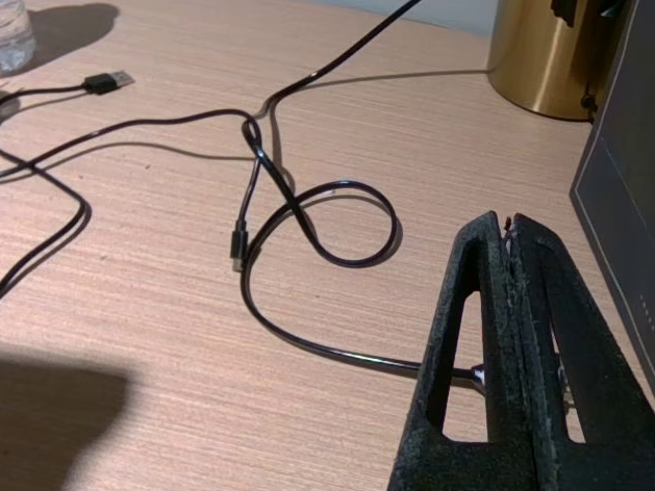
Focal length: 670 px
- how far away is the spot at pixel column 426, row 59 from the camera in this shot
Spell it out.
- Fifty-six centimetres
- State how much farther from the camera the spot at pixel column 445, row 47 is than the spot at pixel column 98, row 226. Spell it out.
- Seventeen centimetres
- How far back from the lens is the spot at pixel column 101, row 307? Spell it out.
- Thirty-seven centimetres
- Which object has the greater depth, the spot at pixel column 256, row 109 or the spot at pixel column 31, row 355?
- The spot at pixel column 256, row 109
- Would you say the spot at pixel column 251, row 380 sits under 20 centimetres away from the camera?
- No
- The spot at pixel column 445, row 47 is how far from the spot at pixel column 31, row 355? Spell it out.
- Forty-one centimetres
